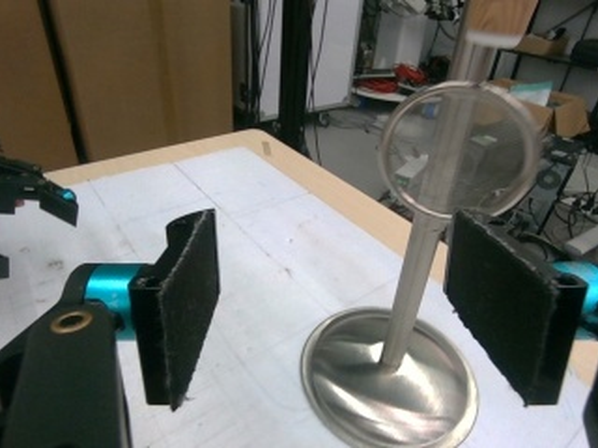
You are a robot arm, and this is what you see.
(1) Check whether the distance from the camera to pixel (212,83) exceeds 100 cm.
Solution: yes
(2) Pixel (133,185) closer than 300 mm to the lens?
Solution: no
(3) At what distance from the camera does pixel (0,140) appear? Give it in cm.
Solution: 159.9 cm
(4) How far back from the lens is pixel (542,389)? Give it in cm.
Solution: 7.2 cm
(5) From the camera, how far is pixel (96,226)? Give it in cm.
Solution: 49.4 cm
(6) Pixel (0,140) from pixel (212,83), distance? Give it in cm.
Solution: 91.9 cm
